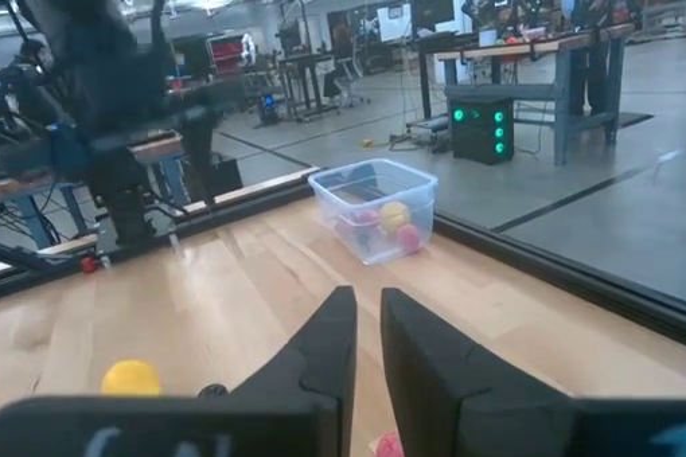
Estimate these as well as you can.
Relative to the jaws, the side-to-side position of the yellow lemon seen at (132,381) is 18.1cm left.
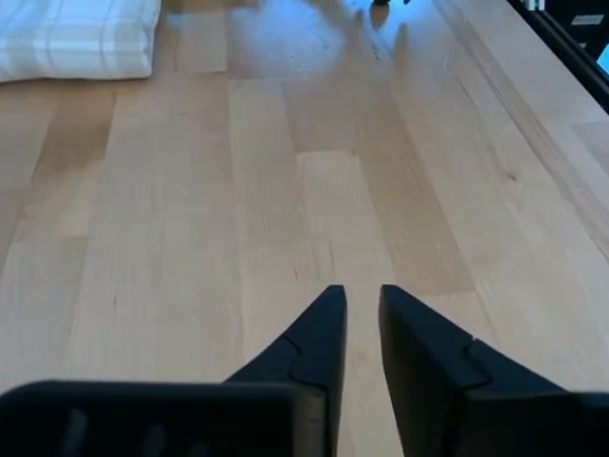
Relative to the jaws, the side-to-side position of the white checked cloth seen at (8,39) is 25.2cm left.
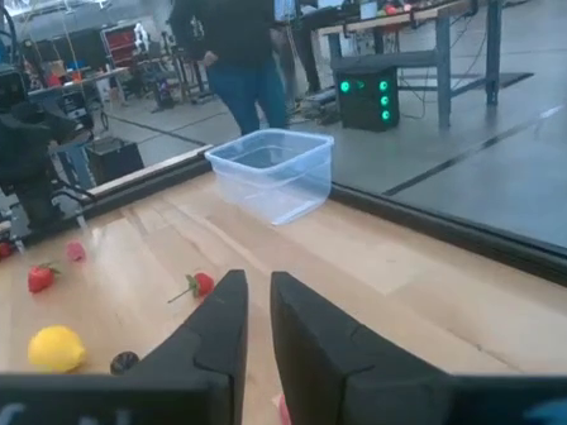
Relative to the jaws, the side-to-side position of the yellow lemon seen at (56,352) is 16.7cm left.
